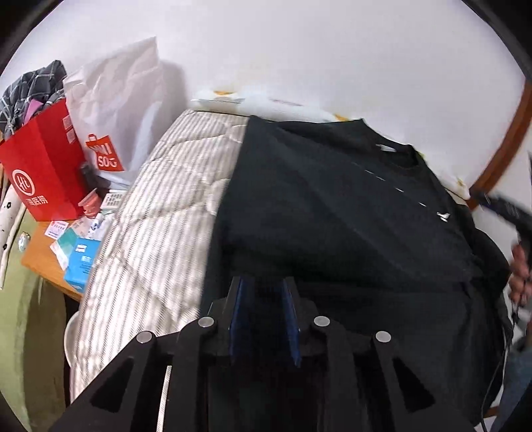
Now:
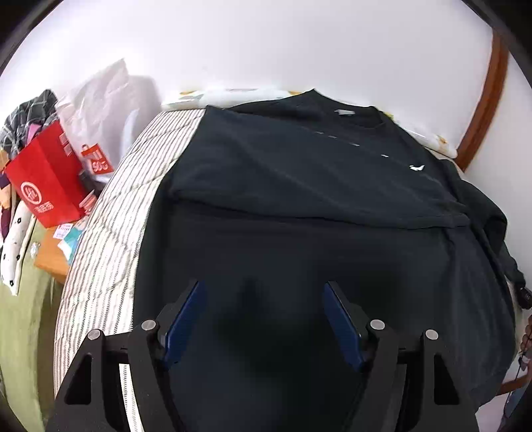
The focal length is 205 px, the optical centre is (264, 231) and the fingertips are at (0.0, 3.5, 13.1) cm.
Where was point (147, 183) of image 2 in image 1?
[183, 209]
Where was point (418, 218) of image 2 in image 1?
[448, 275]
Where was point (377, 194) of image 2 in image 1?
[424, 252]
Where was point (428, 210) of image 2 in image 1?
[455, 266]
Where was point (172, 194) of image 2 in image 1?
[233, 240]
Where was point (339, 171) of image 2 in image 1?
[396, 225]
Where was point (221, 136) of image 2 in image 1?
[280, 165]
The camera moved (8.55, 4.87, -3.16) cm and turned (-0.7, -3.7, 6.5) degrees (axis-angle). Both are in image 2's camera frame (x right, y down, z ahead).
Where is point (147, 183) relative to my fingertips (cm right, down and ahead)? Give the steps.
In image 1: (183, 209)
Lens distortion: too large to triangulate
Estimated depth ≈ 24.2 cm
Right of the camera ≈ -15.9 cm
Down from the camera ≈ -6.6 cm
Offset = (right, down, depth) - fingertips = (-15.9, -6.6, 24.2) - (0.0, 3.5, 13.1) = (-15.9, -10.1, 11.1) cm
Would closing now pinch that exact spot? no
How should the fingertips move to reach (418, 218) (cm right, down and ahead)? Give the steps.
In image 1: (448, 275)
Lens distortion: too large to triangulate
Estimated depth ≈ 20.8 cm
Right of the camera ≈ 19.8 cm
Down from the camera ≈ -1.7 cm
Offset = (right, down, depth) - fingertips = (19.8, -1.7, 20.8) - (0.0, 3.5, 13.1) = (19.8, -5.2, 7.7) cm
Would closing now pinch that exact spot? no
